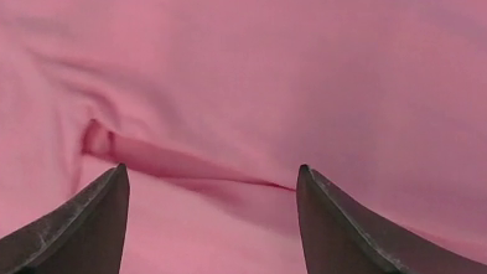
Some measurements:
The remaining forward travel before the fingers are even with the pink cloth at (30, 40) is 13.9 centimetres.
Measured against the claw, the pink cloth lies left.
